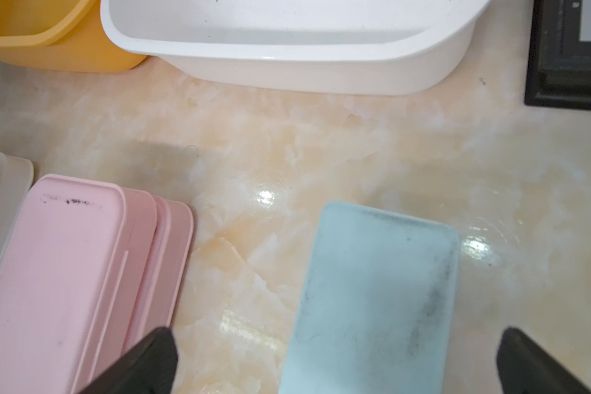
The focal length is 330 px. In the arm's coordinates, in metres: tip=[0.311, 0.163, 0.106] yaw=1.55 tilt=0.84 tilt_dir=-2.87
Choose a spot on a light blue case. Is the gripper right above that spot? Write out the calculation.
Light blue case: pixel (363, 371)
Going straight down, the gripper lands at: (373, 333)
Gap right in the picture ≈ -0.005 m
Gap up in the picture ≈ -0.013 m
Picture right, in the arm's axes = (cos(yaw), sin(yaw)) = (cos(1.55), sin(1.55)) = (0.021, 1.000)
Picture up, in the arm's axes = (-sin(yaw), cos(yaw)) = (-1.000, 0.021)
Move = gap right × picture right + gap up × picture up = -0.005 × (0.021, 1.000) + (-0.013) × (-1.000, 0.021) = (0.013, -0.005) m
Target = tip + move = (0.311, 0.163) + (0.013, -0.005) = (0.324, 0.158) m
Distance to move = √(0.013² + (-0.005)²) = 0.014 m
Lined up (within 0.02 m)? 0.014 < 0.02, so yes
